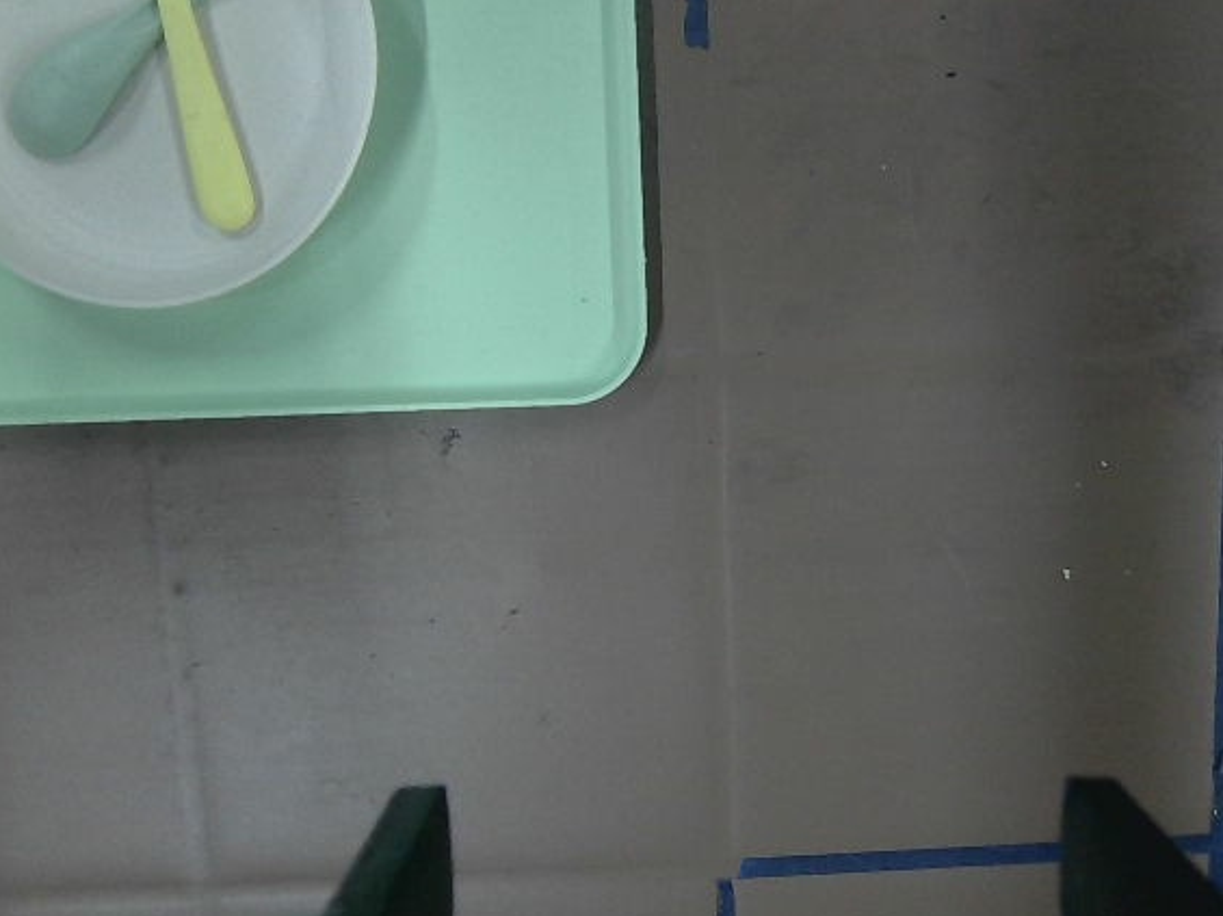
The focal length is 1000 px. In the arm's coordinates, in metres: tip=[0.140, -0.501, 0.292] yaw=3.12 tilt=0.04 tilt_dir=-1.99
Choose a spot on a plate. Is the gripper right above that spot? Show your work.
Plate: at (100, 226)
Spot straight below the gripper: (696, 534)
Offset right in the picture ≈ -0.252 m
Offset up in the picture ≈ 0.140 m
Picture right, in the arm's axes = (cos(yaw), sin(yaw)) = (cos(3.12), sin(3.12)) = (-1.000, 0.022)
Picture up, in the arm's axes = (-sin(yaw), cos(yaw)) = (-0.022, -1.000)
Move = offset right × picture right + offset up × picture up = -0.252 × (-1.000, 0.022) + 0.140 × (-0.022, -1.000) = (0.249, -0.146) m
Target = tip + move = (0.140, -0.501) + (0.249, -0.146) = (0.389, -0.647) m
Length of the move = √(0.249² + (-0.146)²) = 0.289 m
Lined up (within 0.02 m)? 0.289 ≥ 0.02, so no
